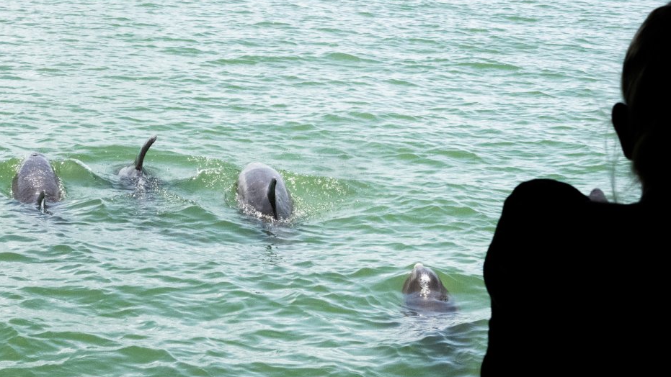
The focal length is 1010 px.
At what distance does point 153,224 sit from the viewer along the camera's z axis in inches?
366

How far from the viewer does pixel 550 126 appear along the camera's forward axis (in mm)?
13424

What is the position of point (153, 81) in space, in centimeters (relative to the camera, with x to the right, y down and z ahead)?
(-271, -160, 1508)

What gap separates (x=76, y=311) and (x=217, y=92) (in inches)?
286

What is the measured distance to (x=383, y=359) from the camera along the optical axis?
7010 mm

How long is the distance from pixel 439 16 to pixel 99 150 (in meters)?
10.1

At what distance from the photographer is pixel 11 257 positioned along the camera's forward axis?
849 cm

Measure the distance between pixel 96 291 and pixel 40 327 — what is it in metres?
0.70

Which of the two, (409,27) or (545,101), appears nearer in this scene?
(545,101)

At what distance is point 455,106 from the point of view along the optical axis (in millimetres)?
14295

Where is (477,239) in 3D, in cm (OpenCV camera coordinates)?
(135, 49, 959)

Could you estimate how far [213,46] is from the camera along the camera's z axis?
17.2 metres

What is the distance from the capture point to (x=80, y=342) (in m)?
7.24

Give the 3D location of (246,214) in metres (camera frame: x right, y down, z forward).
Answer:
(-0.83, 0.24, 9.43)

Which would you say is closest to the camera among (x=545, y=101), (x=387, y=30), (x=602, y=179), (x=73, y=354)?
(x=73, y=354)

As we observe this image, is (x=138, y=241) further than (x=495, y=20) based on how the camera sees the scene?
No

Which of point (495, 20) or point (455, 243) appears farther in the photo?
point (495, 20)

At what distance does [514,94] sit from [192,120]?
4894 mm

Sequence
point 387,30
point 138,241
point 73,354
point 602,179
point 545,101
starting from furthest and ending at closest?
point 387,30, point 545,101, point 602,179, point 138,241, point 73,354

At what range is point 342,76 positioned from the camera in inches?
614

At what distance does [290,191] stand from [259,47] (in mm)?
7292

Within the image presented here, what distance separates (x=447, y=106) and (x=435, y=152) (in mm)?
2218

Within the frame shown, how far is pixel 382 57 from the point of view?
16.8m
